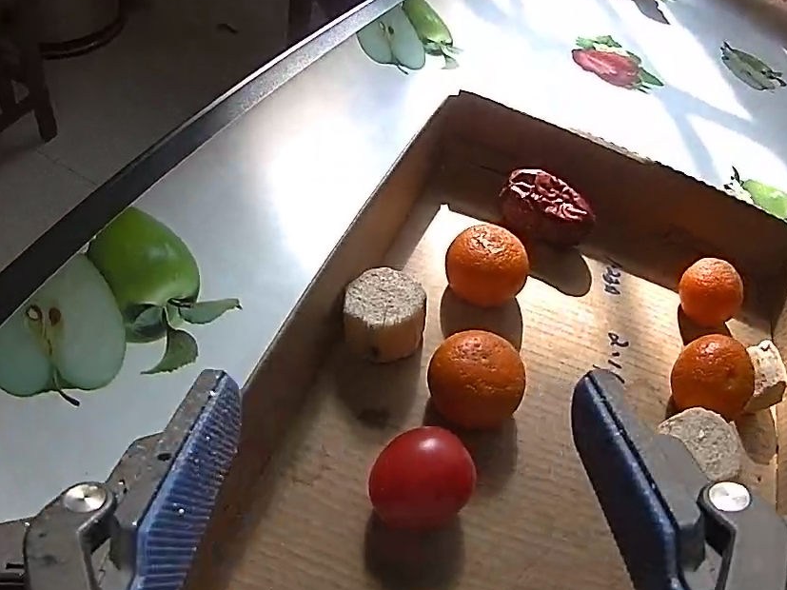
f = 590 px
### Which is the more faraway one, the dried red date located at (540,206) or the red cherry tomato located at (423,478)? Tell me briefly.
That would be the dried red date.

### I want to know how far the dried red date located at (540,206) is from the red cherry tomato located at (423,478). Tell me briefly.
Looks like 0.137m.

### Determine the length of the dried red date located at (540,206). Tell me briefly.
I'd guess 0.043m.

